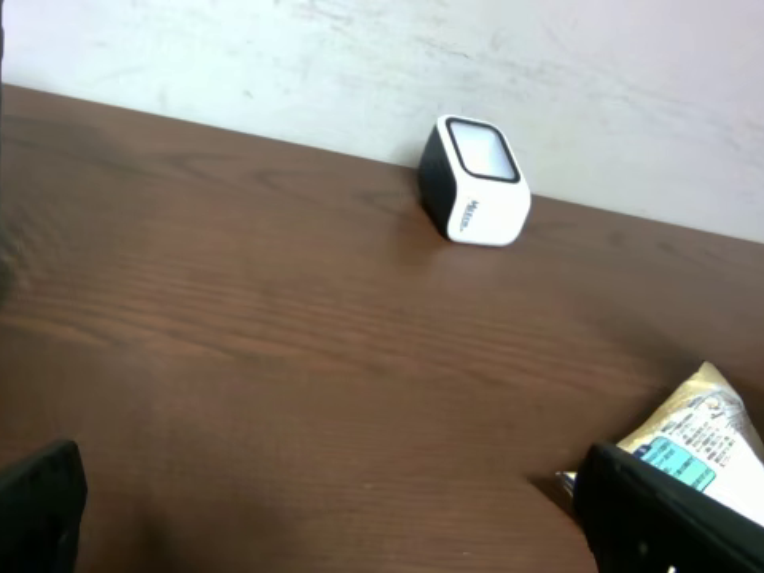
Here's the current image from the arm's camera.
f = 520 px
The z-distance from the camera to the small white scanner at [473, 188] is 48.3 centimetres.
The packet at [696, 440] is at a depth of 30.9 centimetres.
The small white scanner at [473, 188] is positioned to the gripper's right.
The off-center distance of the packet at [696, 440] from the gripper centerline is 22.3 centimetres right.
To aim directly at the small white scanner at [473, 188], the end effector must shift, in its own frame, down.
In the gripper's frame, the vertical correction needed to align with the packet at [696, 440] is 14.6 centimetres down.
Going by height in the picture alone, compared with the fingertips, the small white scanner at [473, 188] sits higher.
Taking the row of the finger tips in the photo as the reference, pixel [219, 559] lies below it.
